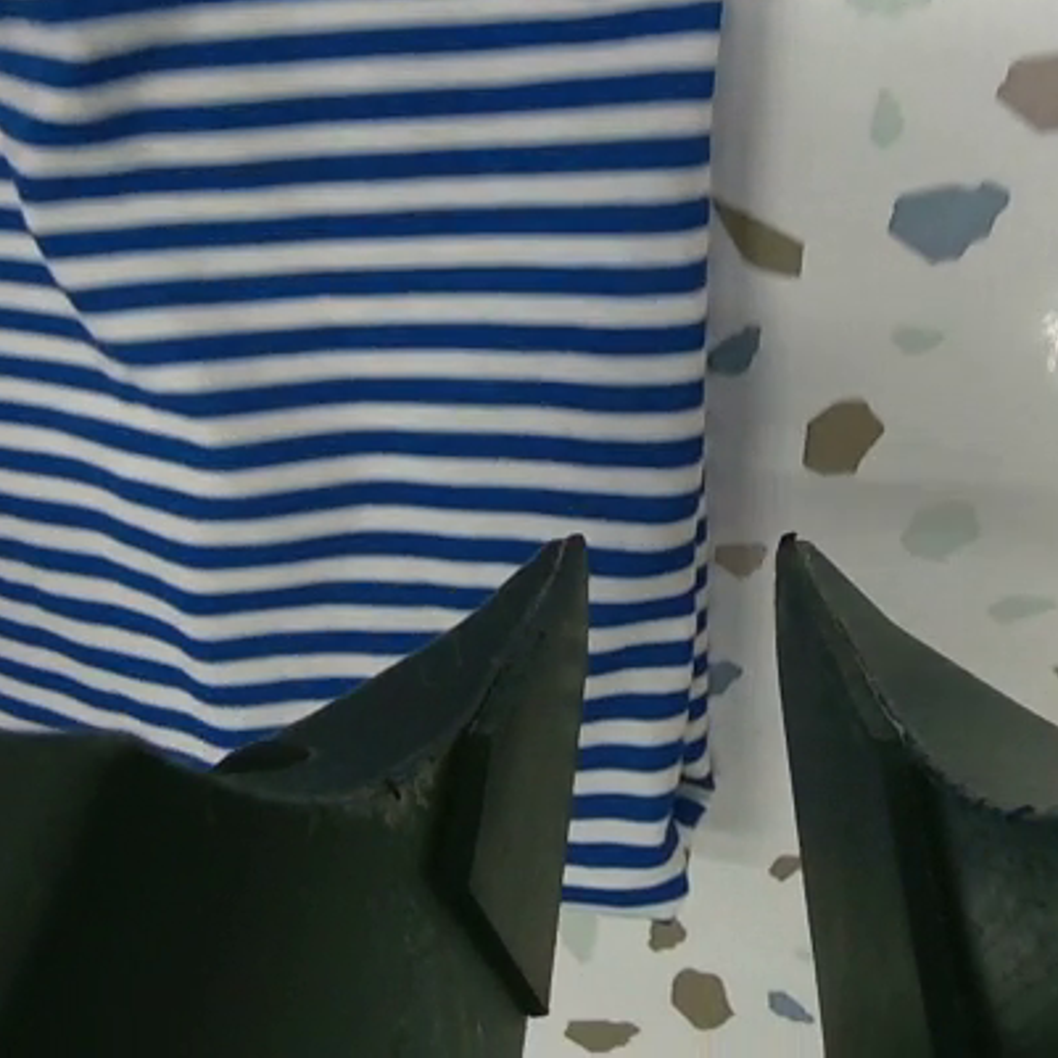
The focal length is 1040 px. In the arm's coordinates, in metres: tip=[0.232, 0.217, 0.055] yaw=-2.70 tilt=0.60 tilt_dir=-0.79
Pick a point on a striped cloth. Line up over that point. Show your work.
Striped cloth: at (265, 122)
Where the gripper would land: (737, 464)
Offset right in the image ≈ -0.077 m
Offset up in the image ≈ 0.061 m
Image right, in the arm's axes = (cos(yaw), sin(yaw)) = (cos(-2.70), sin(-2.70)) = (-0.904, -0.427)
Image up, in the arm's axes = (-sin(yaw), cos(yaw)) = (0.427, -0.904)
Move = offset right × image right + offset up × image up = -0.077 × (-0.904, -0.427) + 0.061 × (0.427, -0.904) = (0.096, -0.022) m
Goal = tip + move = (0.232, 0.217) + (0.096, -0.022) = (0.328, 0.195) m
Length of the move = √(0.096² + (-0.022)²) = 0.098 m
Lined up already (within 0.02 m)? 0.098 ≥ 0.02, so no
